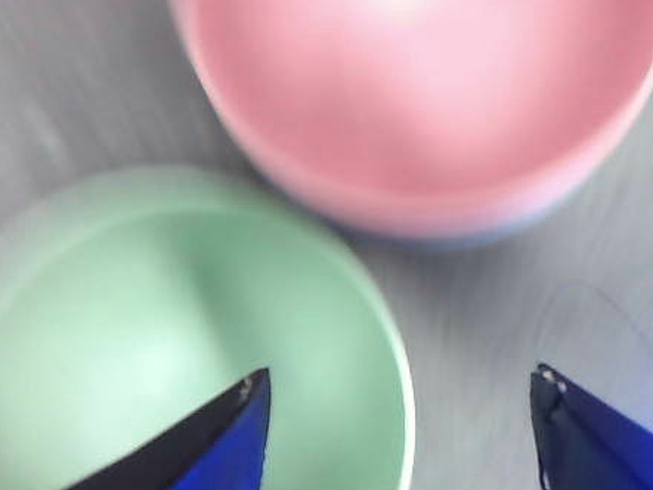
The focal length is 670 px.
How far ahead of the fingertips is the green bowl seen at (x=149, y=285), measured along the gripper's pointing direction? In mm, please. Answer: Something like 122 mm.
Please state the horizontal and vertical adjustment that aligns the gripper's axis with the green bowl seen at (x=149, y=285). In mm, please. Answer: It's 97 mm to the left and 30 mm down in the gripper's frame.
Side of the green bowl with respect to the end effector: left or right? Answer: Left, I think.
